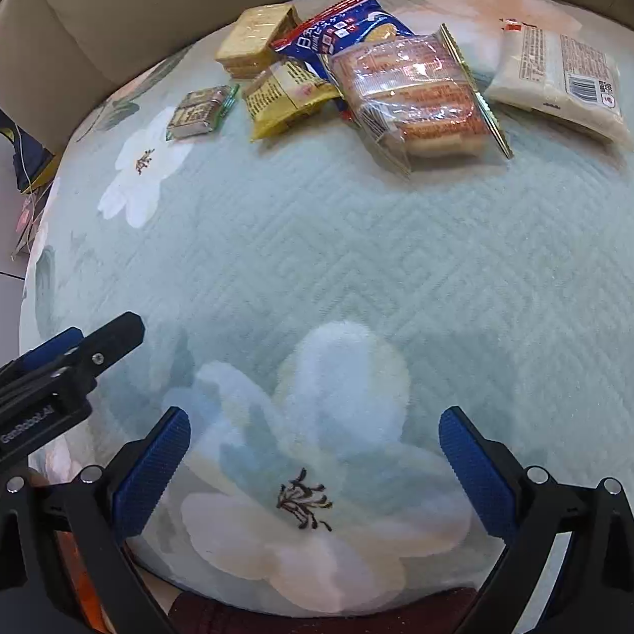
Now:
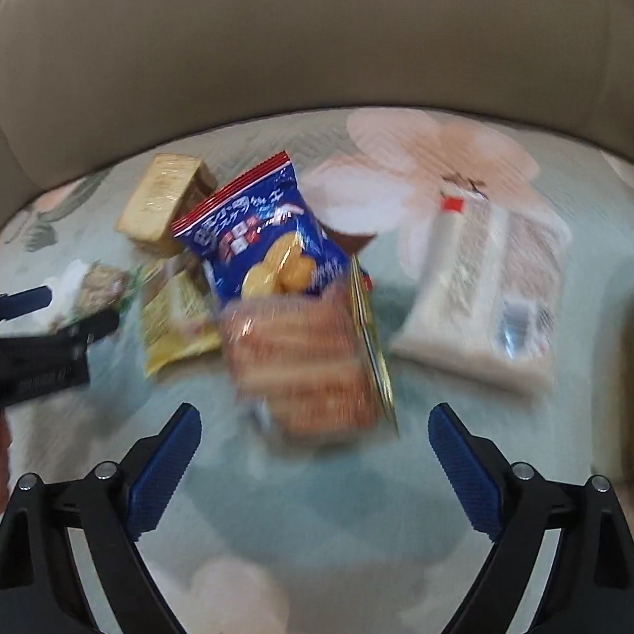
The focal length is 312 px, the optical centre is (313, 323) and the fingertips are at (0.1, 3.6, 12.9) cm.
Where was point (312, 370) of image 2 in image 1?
[425, 82]
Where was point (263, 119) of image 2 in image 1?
out of view
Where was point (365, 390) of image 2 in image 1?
[475, 104]
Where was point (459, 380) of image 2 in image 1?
[550, 132]
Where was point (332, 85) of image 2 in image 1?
out of view
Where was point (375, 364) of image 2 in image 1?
[477, 96]
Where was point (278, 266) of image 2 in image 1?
[380, 39]
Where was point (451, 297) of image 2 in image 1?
[527, 67]
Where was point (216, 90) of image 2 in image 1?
out of view
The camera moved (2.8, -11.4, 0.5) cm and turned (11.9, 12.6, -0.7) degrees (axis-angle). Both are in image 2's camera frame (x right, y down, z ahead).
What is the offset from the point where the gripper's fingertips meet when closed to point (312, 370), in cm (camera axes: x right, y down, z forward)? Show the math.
Same point in image 1: (425, 82)
Lens distortion: too large to triangulate
Estimated depth ≈ 13.9 cm
Right of the camera = (x − centre x) × depth / focal length = (312 − 313) × 13.9 / 312 = 0.0 cm
Down from the camera = (y − centre y) × depth / focal length = (370 − 323) × 13.9 / 312 = 2.1 cm
From the fingertips = (right, down, depth) − fingertips = (0.0, 2.1, 13.9) − (0.1, 3.6, 12.9) = (-0.1, -1.5, 1.0) cm
Between the fingers? maybe
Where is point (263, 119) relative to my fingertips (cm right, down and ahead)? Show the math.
Same point in image 1: out of view, so can't triangulate
Estimated depth ≈ 24.0 cm
Right of the camera ≈ -4.7 cm
Down from the camera ≈ -18.7 cm
From the fingertips = (right, down, depth) − fingertips = (-4.7, -18.7, 24.0) − (0.1, 3.6, 12.9) = (-4.8, -22.3, 11.1) cm
Between the fingers? no
